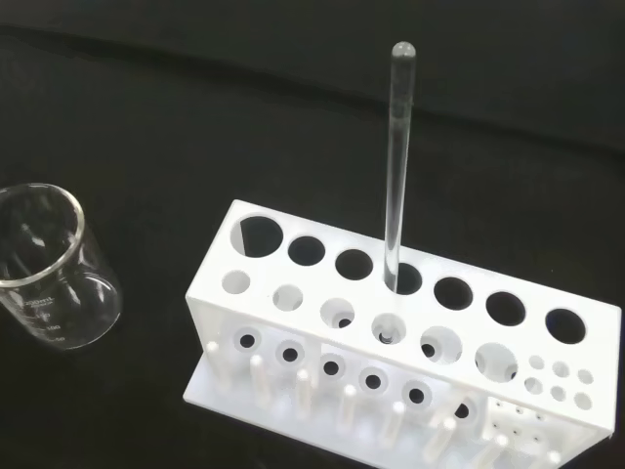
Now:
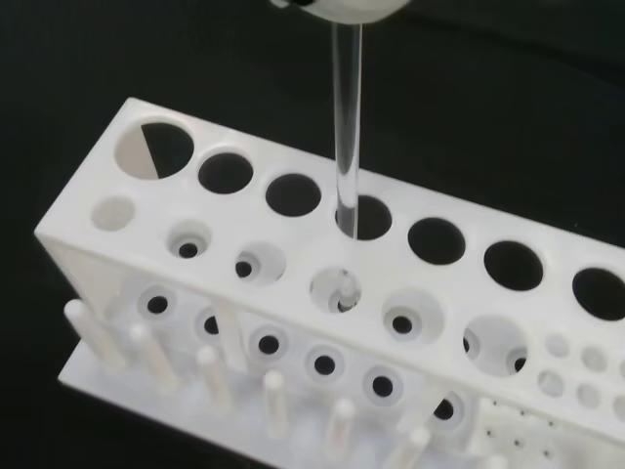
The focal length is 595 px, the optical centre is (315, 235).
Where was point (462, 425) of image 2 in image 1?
[476, 420]
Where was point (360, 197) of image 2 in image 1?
[400, 265]
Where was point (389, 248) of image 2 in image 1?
[421, 299]
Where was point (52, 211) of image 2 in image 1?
[196, 282]
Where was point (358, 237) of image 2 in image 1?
[398, 292]
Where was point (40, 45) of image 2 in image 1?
[137, 142]
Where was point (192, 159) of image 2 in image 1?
[283, 242]
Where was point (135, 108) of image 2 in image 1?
[240, 207]
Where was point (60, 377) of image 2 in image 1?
[184, 396]
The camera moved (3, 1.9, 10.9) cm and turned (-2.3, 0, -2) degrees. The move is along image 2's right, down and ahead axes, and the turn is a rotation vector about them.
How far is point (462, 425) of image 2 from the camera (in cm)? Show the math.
In image 1: (476, 420)
Lens distortion: small
Corrected for the turn = (476, 420) rotated by (2.3, 0, 2) degrees = (468, 400)
Shift in y = 400 − 425 = -25 px
Pixels from centre = 400 − 235 = 165 px
Depth = (focal length × move down − pixels from centre × move ahead) / shift = (595 × 1.9 − 165 × 10.9) / (-25) = (1130.5 − 1798.5) / (-25) = -668 / (-25) = 26.7 cm
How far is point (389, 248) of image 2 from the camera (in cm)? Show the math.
In image 1: (421, 299)
Lens distortion: small
Corrected for the turn = (421, 299) rotated by (2.3, 0, 2) degrees = (419, 279)
Shift in y = 279 − 248 = 31 px
Pixels from centre = 279 − 235 = 44 px
Depth = (focal length × move down − pixels from centre × move ahead) / shift = (595 × 1.9 − 44 × 10.9) / 31 = (1130.5 − 479.6) / 31 = 650.9 / 31 = 21.0 cm
